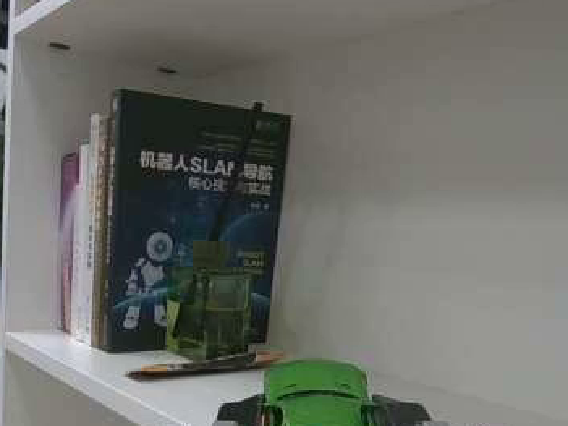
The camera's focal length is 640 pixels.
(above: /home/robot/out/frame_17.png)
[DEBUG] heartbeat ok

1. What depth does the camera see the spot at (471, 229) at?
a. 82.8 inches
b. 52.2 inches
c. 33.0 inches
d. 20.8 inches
d.
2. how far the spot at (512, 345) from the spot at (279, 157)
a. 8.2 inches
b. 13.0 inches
b.
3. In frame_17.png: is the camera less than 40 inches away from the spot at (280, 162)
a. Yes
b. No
a.
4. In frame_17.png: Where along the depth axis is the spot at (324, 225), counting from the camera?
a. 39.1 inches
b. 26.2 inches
b.
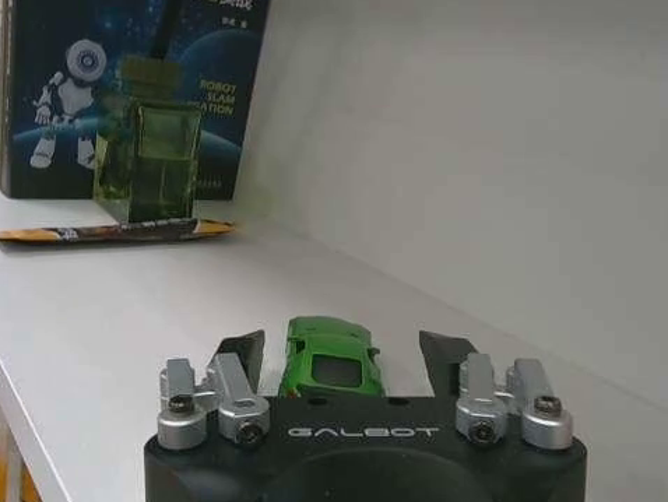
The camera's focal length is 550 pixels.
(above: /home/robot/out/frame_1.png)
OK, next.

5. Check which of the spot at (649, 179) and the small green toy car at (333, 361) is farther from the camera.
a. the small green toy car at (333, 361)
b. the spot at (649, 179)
b.
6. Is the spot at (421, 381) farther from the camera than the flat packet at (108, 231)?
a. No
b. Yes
a.
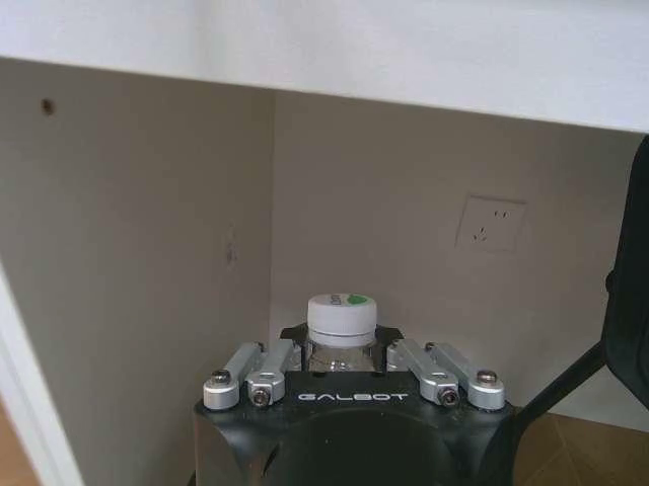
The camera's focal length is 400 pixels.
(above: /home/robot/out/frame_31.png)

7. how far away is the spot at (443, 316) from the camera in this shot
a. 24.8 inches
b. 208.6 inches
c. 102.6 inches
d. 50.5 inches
a.
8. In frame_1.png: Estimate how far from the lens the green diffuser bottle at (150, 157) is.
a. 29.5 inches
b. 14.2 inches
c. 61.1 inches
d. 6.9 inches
b.
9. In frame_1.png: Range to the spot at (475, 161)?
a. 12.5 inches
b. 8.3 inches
a.
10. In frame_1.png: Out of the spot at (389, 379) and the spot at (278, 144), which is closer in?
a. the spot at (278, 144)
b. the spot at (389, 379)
b.
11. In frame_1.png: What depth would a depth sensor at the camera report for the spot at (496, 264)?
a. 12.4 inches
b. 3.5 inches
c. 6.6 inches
a.
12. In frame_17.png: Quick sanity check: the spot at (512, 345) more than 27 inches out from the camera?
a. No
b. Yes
a.
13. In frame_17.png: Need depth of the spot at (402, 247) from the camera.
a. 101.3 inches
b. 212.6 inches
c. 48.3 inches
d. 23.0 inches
d.
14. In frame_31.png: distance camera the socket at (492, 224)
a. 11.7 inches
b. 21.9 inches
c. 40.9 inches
b.
